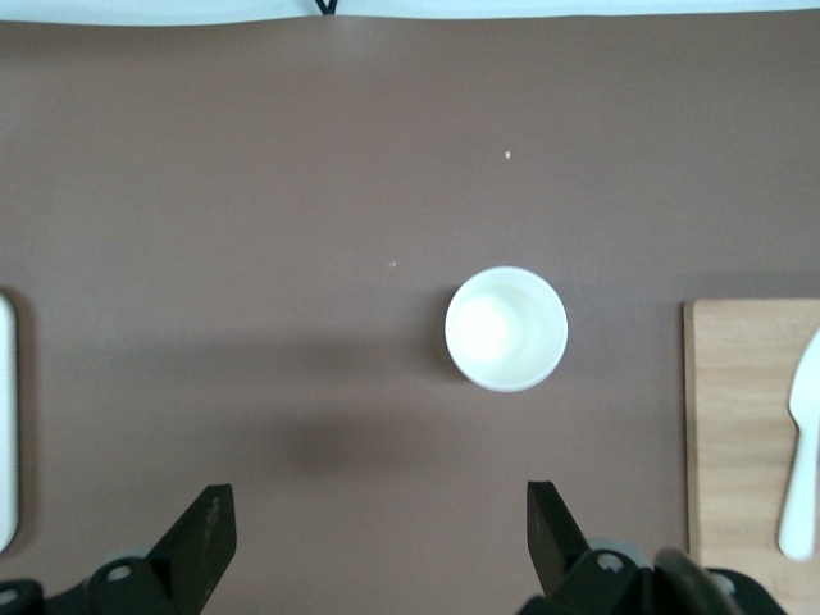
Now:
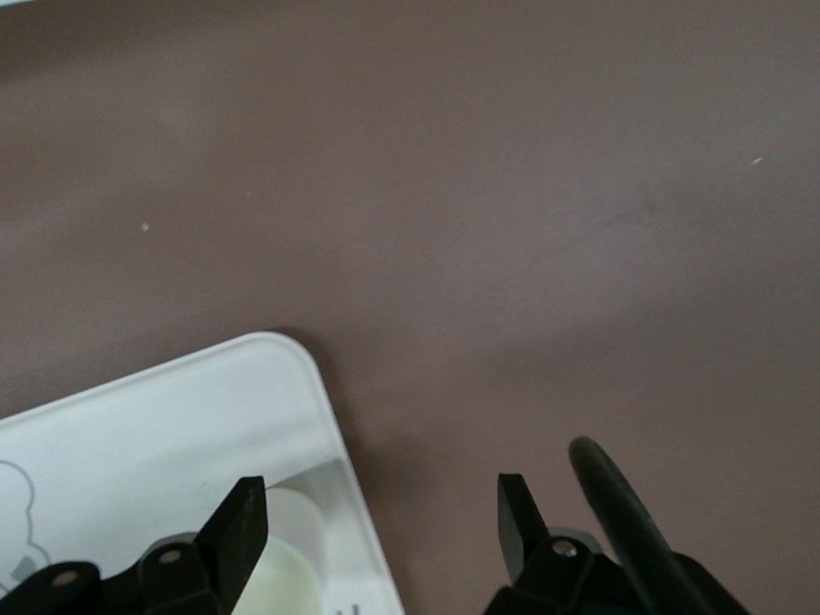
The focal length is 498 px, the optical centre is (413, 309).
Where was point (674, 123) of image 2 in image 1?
[335, 219]
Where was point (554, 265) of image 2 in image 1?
[209, 300]
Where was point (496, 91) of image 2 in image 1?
[208, 161]
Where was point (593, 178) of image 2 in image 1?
[260, 244]
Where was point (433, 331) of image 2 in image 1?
[108, 322]
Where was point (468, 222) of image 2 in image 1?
[157, 250]
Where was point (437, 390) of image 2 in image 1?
[97, 366]
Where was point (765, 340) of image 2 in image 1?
[356, 407]
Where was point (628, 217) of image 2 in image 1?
[277, 280]
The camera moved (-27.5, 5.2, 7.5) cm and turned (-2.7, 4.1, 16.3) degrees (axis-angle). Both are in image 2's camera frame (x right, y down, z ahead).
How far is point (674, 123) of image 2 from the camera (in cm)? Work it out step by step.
Match in image 1: (335, 219)
Lens distortion: small
With the camera's turn undone = (335, 219) rotated by (2.7, -4.1, -16.3) degrees = (271, 225)
Shift in x = 271 - 674 = -403 px
Pixels from centre = 271 - 413 = -142 px
Depth = (focal length * move right - pixels from centre * move ahead) / shift = (498 * (-27.5) - (-142) * 7.5) / (-403) = (-13695 - (-1065)) / (-403) = -12630 / (-403) = 31.3 cm
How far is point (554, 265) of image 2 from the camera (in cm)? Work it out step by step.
Match in image 1: (209, 300)
Lens distortion: small
With the camera's turn undone = (209, 300) rotated by (2.7, -4.1, -16.3) degrees = (169, 341)
Shift in x = 169 - 554 = -385 px
Pixels from centre = 169 - 413 = -244 px
Depth = (focal length * move right - pixels from centre * move ahead) / shift = (498 * (-27.5) - (-244) * 7.5) / (-385) = (-13695 - (-1830)) / (-385) = -11865 / (-385) = 30.8 cm
